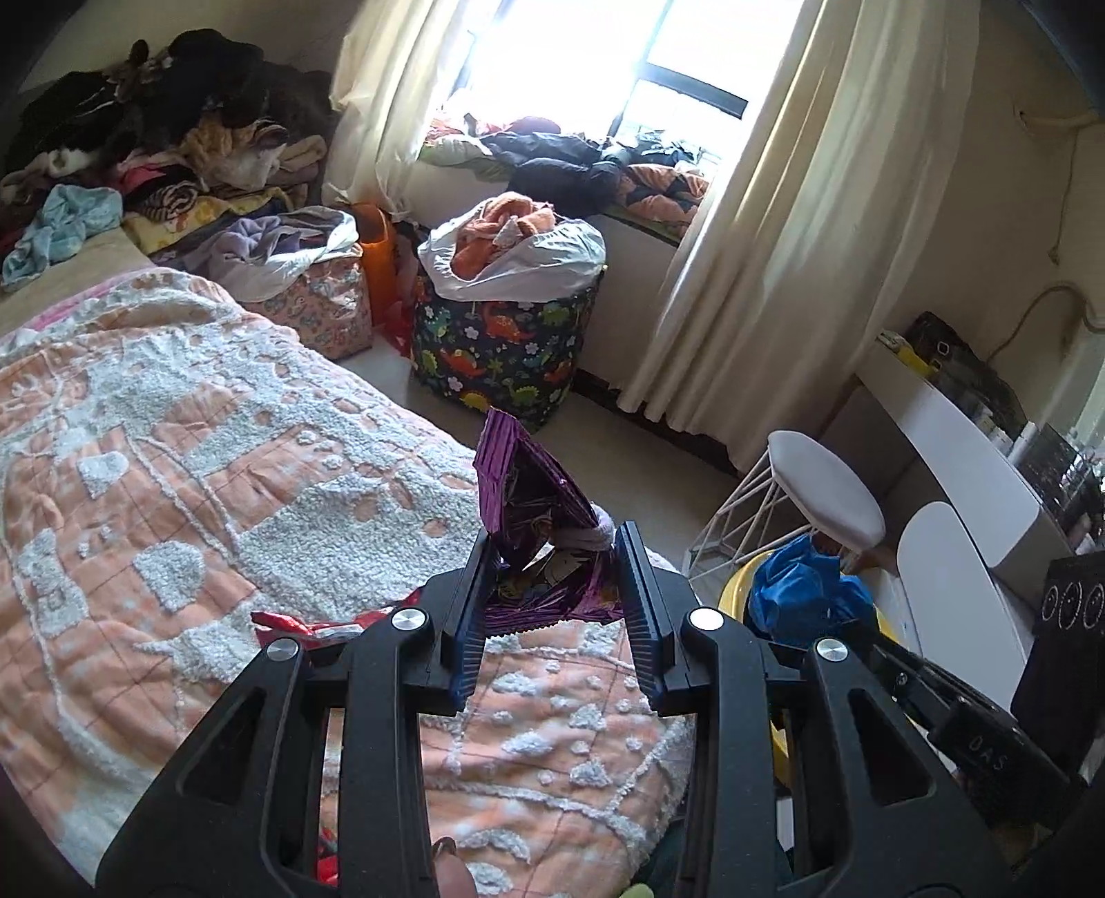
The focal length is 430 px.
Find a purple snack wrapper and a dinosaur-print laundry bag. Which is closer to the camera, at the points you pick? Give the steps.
Purple snack wrapper: pixel (531, 503), depth ≈ 12.0 cm
Dinosaur-print laundry bag: pixel (512, 356), depth ≈ 109.8 cm
Depths: 12.0 < 109.8
Answer: purple snack wrapper
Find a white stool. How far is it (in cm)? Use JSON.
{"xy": [795, 469], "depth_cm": 75.6}
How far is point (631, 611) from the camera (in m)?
0.090
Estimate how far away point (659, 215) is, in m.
1.185
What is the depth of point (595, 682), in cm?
24.0
